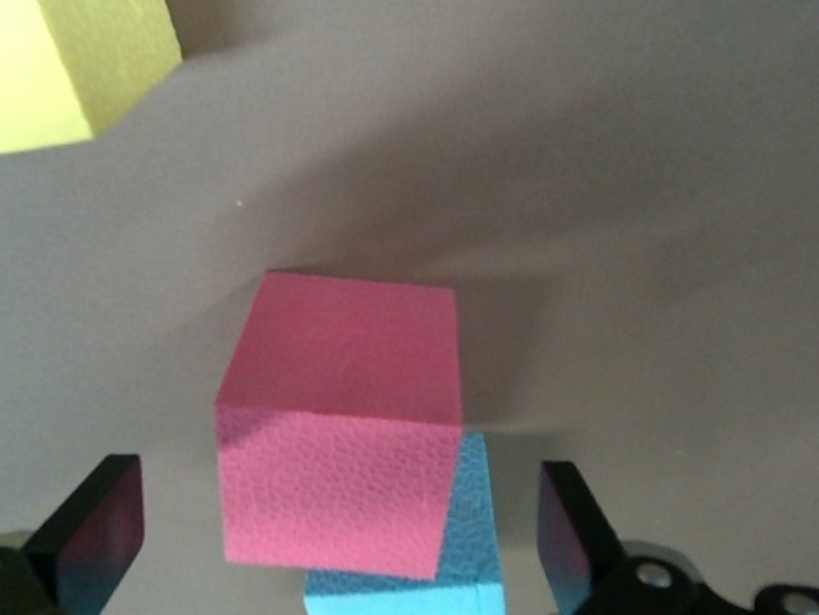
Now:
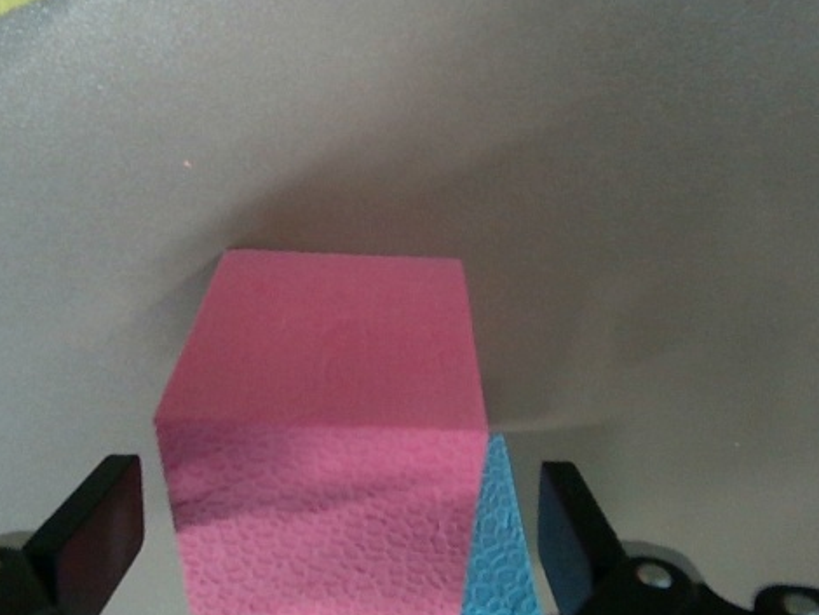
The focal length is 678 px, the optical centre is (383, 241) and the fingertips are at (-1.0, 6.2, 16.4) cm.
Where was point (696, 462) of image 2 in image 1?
[645, 461]
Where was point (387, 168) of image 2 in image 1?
[398, 213]
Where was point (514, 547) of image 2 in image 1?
[484, 524]
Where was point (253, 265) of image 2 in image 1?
[287, 286]
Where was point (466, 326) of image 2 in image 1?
[453, 344]
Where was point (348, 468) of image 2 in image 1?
[355, 448]
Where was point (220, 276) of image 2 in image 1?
[261, 293]
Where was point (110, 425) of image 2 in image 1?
[158, 407]
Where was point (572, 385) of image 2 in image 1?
[540, 395]
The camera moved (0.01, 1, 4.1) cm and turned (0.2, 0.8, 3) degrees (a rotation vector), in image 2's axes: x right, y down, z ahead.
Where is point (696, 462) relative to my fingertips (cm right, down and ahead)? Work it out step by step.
In image 1: (645, 461)
Lens distortion: small
With the camera's turn undone = (645, 461) rotated by (-0.2, -0.8, -3) degrees = (646, 449)
Parallax in x = 646 − 696 = -50 px
Pixels from centre = 646 − 383 = 263 px
Depth = (focal length × move right − pixels from centre × move ahead) ÷ parallax = (678 × 0.01 − 263 × 4.1) ÷ (-50) = (6.78 − 1078.3) ÷ (-50) = -1071.52 ÷ (-50) = 21.4 cm
Right of the camera ≈ 10.0 cm
Down from the camera ≈ 7.1 cm
Offset = (right, down, depth) − fingertips = (10.0, 7.1, 21.4) − (-1.0, 6.2, 16.4) = (11.0, 0.9, 5.0) cm
Would closing now pinch that exact spot? no
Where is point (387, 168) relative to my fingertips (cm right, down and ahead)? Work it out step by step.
In image 1: (398, 213)
Lens distortion: small
With the camera's turn undone = (398, 213) rotated by (-0.2, -0.8, -3) degrees = (387, 215)
Parallax in y = 215 − 168 = 47 px
Pixels from centre = 215 − 241 = -26 px
Depth = (focal length × move down − pixels from centre × move ahead) ÷ parallax = (678 × 1 − (-26) × 4.1) ÷ 47 = (678 − (-106.6)) ÷ 47 = 784.6 ÷ 47 = 16.7 cm
Right of the camera = (x − centre x) × depth ÷ focal length = (387 − 383) × 16.7 ÷ 678 = 0.1 cm
Down from the camera = (y − centre y) × depth ÷ focal length = (168 − 241) × 16.7 ÷ 678 = -1.8 cm
Offset = (right, down, depth) − fingertips = (0.1, -1.8, 16.7) − (-1.0, 6.2, 16.4) = (1.1, -8.0, 0.3) cm
Would closing now pinch that exact spot? no
